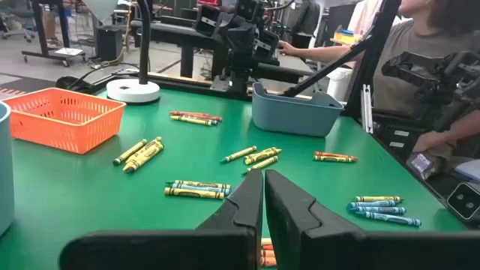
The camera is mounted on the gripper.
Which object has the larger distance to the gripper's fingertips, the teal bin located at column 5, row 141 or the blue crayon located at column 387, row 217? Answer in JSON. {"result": "blue crayon"}
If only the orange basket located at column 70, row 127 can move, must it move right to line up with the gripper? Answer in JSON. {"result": true}
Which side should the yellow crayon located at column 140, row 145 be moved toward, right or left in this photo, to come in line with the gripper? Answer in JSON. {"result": "right"}
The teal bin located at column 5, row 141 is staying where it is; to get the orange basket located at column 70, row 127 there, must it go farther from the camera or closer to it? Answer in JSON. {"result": "closer"}
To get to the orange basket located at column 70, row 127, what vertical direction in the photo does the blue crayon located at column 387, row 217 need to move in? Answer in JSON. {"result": "up"}
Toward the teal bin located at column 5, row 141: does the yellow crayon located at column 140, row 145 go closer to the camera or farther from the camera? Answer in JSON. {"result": "closer"}
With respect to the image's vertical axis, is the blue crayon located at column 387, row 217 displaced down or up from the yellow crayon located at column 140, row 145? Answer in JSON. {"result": "down"}
